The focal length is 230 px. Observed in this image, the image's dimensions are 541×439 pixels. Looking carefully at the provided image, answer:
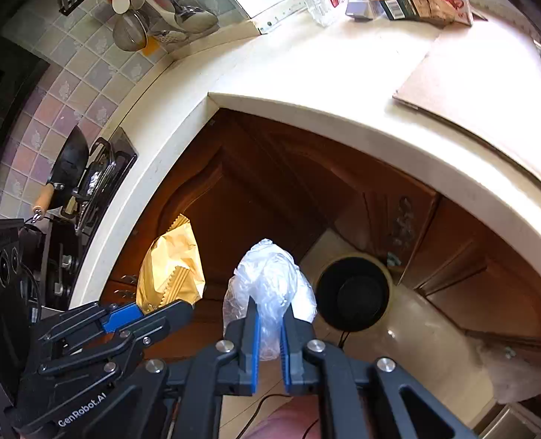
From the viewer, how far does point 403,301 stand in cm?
67.4

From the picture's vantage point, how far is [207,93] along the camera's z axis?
31.8 cm

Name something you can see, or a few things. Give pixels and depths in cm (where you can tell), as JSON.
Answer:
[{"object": "black round bin", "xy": [353, 291], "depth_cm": 78.1}, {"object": "wrapper", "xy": [171, 269], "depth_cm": 14.2}, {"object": "scrunched clear plastic bag", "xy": [269, 284]}, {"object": "wok", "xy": [66, 164]}]

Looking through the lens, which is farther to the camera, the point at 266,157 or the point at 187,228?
the point at 266,157

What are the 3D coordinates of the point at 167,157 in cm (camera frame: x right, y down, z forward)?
(-16.5, -10.4, 33.4)

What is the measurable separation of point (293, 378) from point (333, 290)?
2.507 ft

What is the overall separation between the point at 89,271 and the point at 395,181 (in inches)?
19.61

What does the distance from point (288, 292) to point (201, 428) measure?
6.9 cm

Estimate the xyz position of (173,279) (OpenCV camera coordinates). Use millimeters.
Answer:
(-65, 39, 137)

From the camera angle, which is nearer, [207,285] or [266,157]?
[266,157]

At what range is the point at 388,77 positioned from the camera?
0.163 meters

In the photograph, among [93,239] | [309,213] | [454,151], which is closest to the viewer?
[454,151]

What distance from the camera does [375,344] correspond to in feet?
2.192

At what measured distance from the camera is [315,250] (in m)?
0.914

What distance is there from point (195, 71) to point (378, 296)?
2.870ft

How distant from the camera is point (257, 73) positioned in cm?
26.6

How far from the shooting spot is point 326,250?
0.893 m

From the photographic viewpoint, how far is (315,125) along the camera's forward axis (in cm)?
20.9
